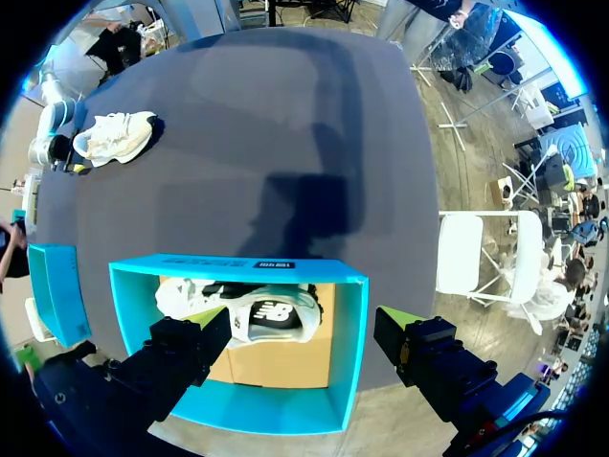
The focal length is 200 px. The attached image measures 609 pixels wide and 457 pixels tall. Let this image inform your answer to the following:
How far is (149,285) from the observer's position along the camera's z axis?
0.296 m

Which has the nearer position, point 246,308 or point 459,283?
point 246,308

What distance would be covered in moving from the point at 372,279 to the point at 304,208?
0.608 ft

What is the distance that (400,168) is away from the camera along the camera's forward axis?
373 mm

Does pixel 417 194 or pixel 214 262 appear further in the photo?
pixel 417 194

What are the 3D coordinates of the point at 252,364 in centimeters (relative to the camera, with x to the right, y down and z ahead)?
(-10.7, 27.8, 33.7)

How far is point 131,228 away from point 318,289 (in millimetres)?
427

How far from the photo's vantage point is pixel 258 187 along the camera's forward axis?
1.157ft

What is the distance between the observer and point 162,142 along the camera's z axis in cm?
34.0

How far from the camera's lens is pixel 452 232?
2.482ft

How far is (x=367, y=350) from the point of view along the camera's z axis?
0.358 metres

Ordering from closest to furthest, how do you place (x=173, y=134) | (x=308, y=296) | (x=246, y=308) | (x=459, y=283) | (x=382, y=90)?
(x=246, y=308), (x=308, y=296), (x=173, y=134), (x=382, y=90), (x=459, y=283)

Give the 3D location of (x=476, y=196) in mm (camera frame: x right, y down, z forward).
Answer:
(1446, -276, 1233)

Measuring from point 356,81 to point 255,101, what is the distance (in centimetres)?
23.8

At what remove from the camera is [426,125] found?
383 mm

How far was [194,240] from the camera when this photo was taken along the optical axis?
34.2cm

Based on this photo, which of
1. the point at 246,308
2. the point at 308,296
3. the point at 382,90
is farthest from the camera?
the point at 382,90

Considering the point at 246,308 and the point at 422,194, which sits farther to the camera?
the point at 422,194

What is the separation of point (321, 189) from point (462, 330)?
188.3cm

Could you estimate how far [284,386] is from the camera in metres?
0.338

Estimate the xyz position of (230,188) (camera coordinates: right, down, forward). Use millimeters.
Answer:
(-136, -74, 349)

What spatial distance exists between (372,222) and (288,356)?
0.310 m

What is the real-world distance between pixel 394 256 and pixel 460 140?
1.628 meters
